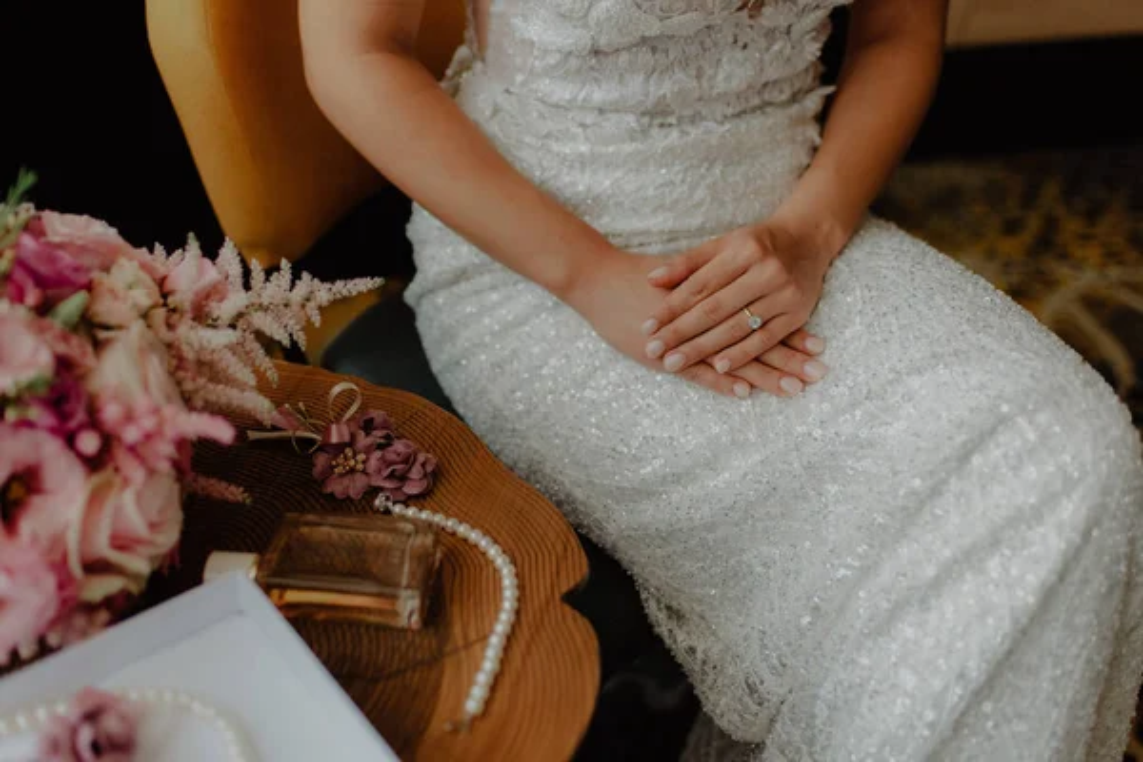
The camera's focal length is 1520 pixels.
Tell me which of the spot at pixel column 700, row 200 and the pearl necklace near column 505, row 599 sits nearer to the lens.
pearl necklace near column 505, row 599

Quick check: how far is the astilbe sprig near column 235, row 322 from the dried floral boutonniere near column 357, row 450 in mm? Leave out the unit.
119

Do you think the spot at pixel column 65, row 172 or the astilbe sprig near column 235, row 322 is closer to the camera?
astilbe sprig near column 235, row 322

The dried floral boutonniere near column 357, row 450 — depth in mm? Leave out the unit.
973

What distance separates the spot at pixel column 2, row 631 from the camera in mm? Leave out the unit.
762

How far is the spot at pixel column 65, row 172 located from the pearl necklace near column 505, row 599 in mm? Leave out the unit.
636

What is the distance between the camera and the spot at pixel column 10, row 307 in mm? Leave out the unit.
769

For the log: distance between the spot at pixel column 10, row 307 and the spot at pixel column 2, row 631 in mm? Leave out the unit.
163

